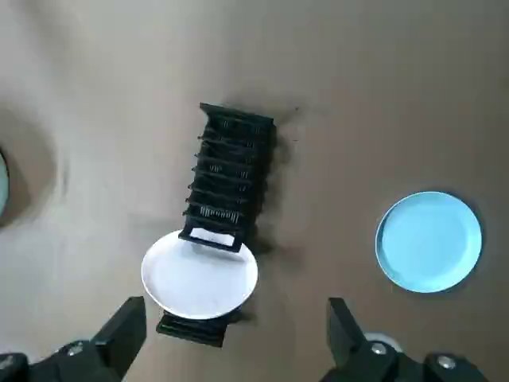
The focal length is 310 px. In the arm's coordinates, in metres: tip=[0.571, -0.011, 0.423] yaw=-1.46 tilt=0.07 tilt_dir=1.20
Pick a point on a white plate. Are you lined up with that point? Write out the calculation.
White plate: pixel (199, 282)
Going straight down, the gripper lands at: (265, 202)
Error right in the image ≈ -0.105 m
Error up in the image ≈ -0.117 m
Image right, in the arm's axes = (cos(yaw), sin(yaw)) = (cos(-1.46), sin(-1.46)) = (0.111, -0.994)
Image up, in the arm's axes = (-sin(yaw), cos(yaw)) = (0.994, 0.111)
Move = error right * image right + error up * image up = -0.105 * (0.111, -0.994) + (-0.117) * (0.994, 0.111) = (-0.128, 0.091) m
Target = tip + move = (0.571, -0.011) + (-0.128, 0.091) = (0.443, 0.080) m
Distance to move = sqrt((-0.128)^2 + 0.091^2) = 0.157 m
Lined up (within 0.02 m)? 0.157 >= 0.02, so no
